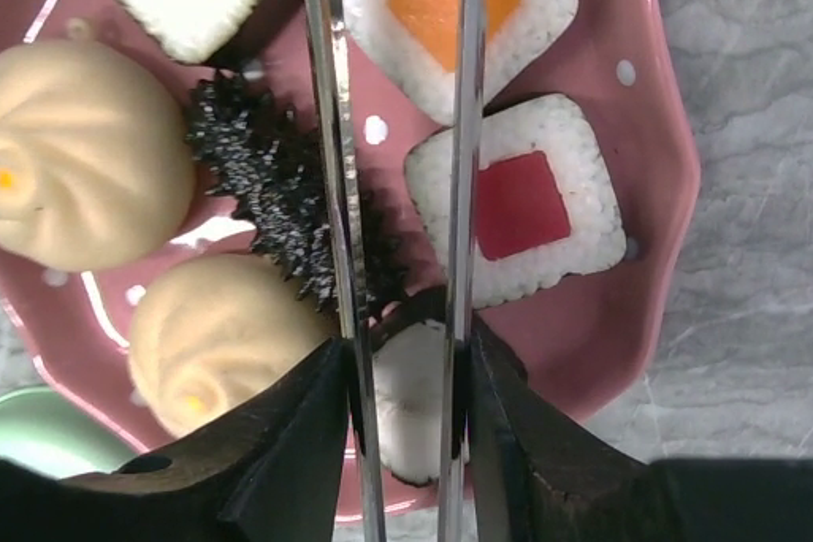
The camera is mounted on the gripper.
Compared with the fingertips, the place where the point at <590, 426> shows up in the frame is lower.
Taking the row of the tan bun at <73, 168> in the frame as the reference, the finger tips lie below it.
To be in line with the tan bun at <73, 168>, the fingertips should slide 7.6 centimetres left.
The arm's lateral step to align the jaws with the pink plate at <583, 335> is 4.7 centimetres right.
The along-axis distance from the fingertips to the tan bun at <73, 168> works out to 2.7 centimetres.
